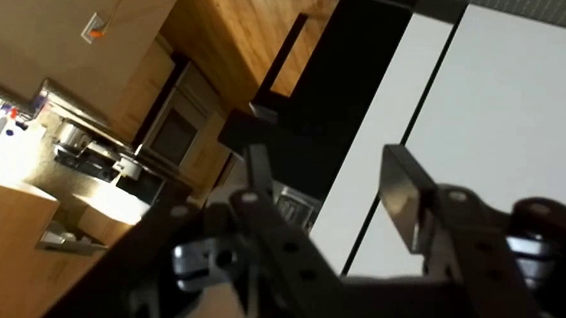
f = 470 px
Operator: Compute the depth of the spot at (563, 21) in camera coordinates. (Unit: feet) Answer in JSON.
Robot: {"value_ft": 4.6}
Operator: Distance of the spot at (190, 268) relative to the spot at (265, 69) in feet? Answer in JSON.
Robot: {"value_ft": 9.4}
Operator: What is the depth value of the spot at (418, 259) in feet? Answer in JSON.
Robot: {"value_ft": 4.3}
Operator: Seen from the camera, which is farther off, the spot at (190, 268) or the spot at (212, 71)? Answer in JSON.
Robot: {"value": "spot at (212, 71)"}
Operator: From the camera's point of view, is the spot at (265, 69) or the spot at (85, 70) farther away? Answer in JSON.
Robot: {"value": "spot at (265, 69)"}
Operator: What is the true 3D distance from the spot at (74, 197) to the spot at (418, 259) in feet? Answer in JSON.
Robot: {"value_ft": 10.7}
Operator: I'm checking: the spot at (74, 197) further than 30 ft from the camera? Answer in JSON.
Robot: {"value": false}
